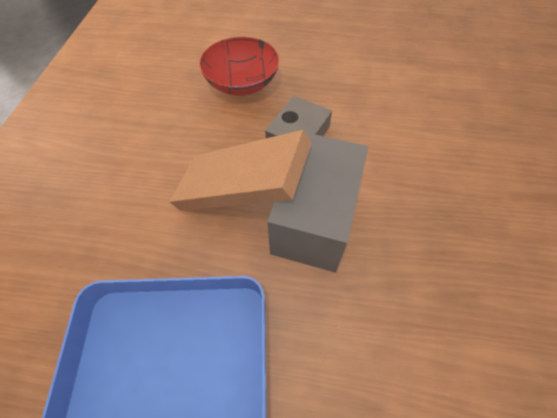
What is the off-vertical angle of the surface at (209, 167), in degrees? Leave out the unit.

58

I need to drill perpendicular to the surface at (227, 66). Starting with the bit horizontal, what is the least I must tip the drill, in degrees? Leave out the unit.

52

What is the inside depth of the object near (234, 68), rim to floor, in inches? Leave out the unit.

1.5

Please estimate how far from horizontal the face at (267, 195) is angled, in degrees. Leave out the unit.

90

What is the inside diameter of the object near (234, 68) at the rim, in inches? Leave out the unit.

4.5

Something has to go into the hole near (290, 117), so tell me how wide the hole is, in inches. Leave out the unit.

0.9

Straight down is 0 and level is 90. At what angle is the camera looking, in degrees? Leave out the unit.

31

